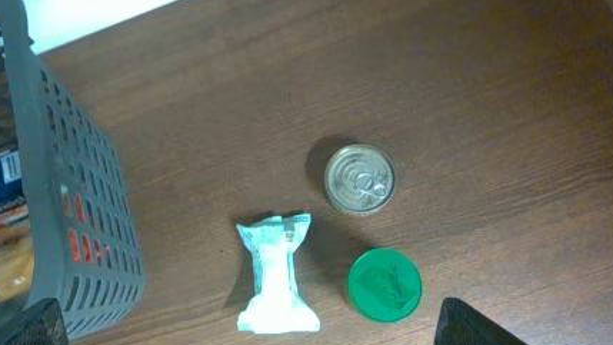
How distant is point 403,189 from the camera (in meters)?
0.539

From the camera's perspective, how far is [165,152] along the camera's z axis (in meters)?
0.559

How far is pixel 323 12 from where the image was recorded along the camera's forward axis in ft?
1.983

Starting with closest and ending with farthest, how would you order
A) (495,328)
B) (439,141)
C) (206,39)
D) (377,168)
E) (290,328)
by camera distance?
1. (495,328)
2. (290,328)
3. (377,168)
4. (439,141)
5. (206,39)

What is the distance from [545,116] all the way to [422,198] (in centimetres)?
17.1

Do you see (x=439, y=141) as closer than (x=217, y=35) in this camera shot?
Yes

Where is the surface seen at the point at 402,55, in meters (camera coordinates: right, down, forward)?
(0.116, -0.145, 0.583)

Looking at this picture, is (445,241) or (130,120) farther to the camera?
(130,120)

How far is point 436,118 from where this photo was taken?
560mm

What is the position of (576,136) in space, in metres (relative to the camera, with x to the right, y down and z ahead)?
(0.298, -0.041, 0.549)

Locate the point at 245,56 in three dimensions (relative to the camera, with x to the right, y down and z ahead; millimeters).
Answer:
(-80, -150, 591)

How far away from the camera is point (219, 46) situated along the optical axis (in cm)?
59.7

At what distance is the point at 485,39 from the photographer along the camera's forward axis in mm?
585

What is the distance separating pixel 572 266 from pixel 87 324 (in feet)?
1.555

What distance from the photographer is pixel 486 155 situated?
54.6cm

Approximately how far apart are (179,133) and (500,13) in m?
0.426

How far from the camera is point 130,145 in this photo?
1.848 ft

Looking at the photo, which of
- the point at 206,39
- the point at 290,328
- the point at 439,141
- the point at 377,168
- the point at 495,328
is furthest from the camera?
the point at 206,39

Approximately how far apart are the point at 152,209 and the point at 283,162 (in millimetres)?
167

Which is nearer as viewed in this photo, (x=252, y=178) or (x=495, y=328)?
(x=495, y=328)

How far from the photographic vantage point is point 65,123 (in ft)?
1.227

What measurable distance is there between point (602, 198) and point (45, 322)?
575 millimetres

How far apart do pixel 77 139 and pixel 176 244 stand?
183 millimetres
